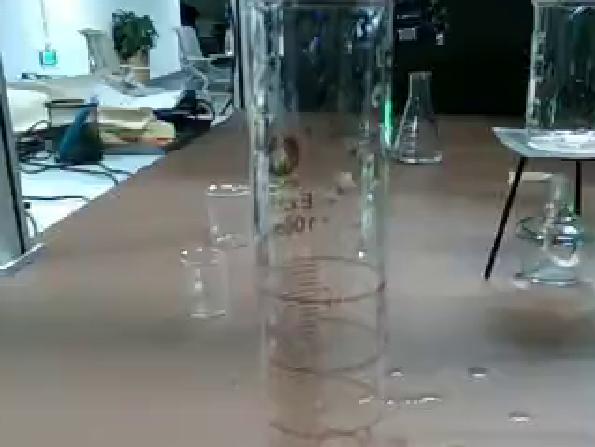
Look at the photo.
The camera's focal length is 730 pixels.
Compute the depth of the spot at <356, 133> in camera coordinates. The camera is 15.6 centimetres from the spot at <356, 133>.
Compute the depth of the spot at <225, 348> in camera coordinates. The camera is 54.7 centimetres from the spot at <225, 348>.
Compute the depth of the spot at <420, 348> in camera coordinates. The camera is 53.7 centimetres from the spot at <420, 348>.
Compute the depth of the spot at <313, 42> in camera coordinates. The camera is 15.0 centimetres from the spot at <313, 42>.
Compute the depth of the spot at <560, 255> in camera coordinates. The camera is 67.0 centimetres from the spot at <560, 255>.
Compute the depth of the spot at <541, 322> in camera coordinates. The camera is 57.7 centimetres from the spot at <541, 322>.
